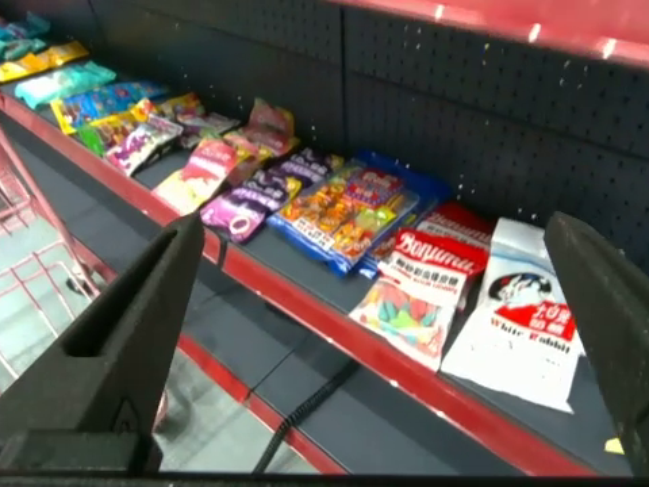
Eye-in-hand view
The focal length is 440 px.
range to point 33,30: 54.4 inches
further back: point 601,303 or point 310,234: point 310,234
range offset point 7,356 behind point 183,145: 12.0 inches
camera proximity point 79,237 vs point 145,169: point 145,169
